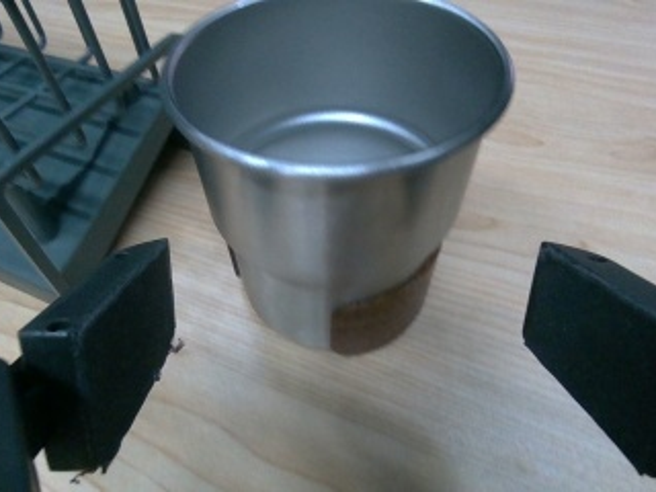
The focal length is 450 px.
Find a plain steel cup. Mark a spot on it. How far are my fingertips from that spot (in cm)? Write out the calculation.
Where the fingertips would meet: pixel (340, 271), depth ≈ 11.2 cm
Plain steel cup: pixel (337, 97), depth ≈ 14.0 cm
Forward = object depth - fingertip depth = 14.0 - 11.2 = 2.8 cm
Right of the fingertips ≈ 0.1 cm
Down from the fingertips ≈ -5.3 cm
Distance = sqrt(forward^2 + right^2 + down^2) = sqrt(2.8^2 + 0.1^2 + (-5.3)^2) = 6.0 cm
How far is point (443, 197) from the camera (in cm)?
9.3
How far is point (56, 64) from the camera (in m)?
0.18
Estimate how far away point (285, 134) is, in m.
0.14
